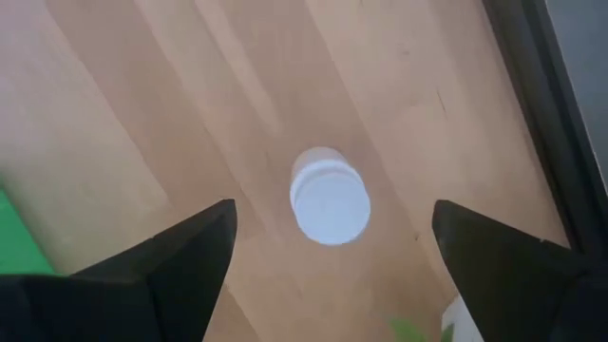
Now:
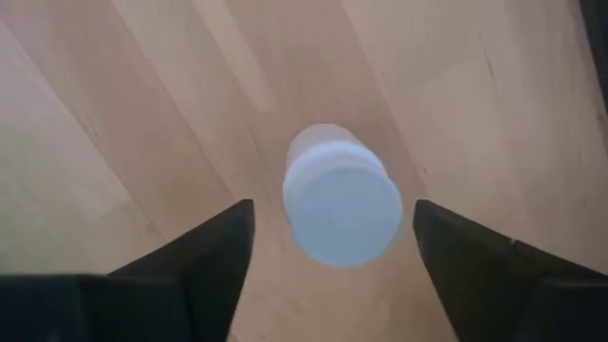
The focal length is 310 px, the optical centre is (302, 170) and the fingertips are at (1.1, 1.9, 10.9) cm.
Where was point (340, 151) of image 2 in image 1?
[329, 166]
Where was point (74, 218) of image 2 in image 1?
[125, 216]
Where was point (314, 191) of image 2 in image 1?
[312, 192]
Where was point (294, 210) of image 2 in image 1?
[298, 208]
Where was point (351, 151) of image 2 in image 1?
[337, 166]
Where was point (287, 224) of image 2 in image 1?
[294, 219]
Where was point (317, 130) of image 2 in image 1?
[315, 152]
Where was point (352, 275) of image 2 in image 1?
[341, 261]
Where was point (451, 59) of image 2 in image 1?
[414, 99]
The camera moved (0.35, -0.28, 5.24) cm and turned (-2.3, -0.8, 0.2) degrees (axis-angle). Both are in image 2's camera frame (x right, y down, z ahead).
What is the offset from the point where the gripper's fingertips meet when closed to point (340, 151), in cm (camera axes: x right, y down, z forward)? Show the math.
Same point in image 1: (329, 166)
Lens distortion: small
Corrected for the turn = (329, 166) rotated by (2.3, 0.8, -0.2) degrees = (333, 153)
Shift in x = 333 - 340 = -7 px, too small to triangulate
Depth by eye ≈ 10.1 cm
Right of the camera = (x - centre x) × depth / focal length = (340 - 302) × 10.1 / 310 = 1.2 cm
Down from the camera = (y - centre y) × depth / focal length = (151 - 170) × 10.1 / 310 = -0.6 cm
From the fingertips = (right, down, depth) - fingertips = (1.2, -0.6, 10.1) - (1.1, 1.9, 10.9) = (0.1, -2.5, -0.8) cm
Is that point where the fingertips would close? no
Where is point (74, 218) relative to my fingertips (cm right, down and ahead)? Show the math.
Same point in image 1: (125, 216)
Lens distortion: small
Corrected for the turn = (125, 216) rotated by (2.3, 0.8, -0.2) degrees = (132, 204)
Shift in x = 132 - 74 = 58 px
Pixels from centre = 132 - 302 = -170 px
Depth = (focal length × move right - pixels from centre × move ahead) / shift = (310 × 0.35 - (-170) × 5.24) / 58 = (108.5 - (-890.8)) / 58 = 999.3 / 58 = 17.2 cm
Right of the camera ≈ -12.8 cm
Down from the camera ≈ 2.7 cm
From the fingertips = (right, down, depth) - fingertips = (-12.8, 2.7, 17.2) - (1.1, 1.9, 10.9) = (-13.9, 0.8, 6.3) cm
Is that point where the fingertips would close? no
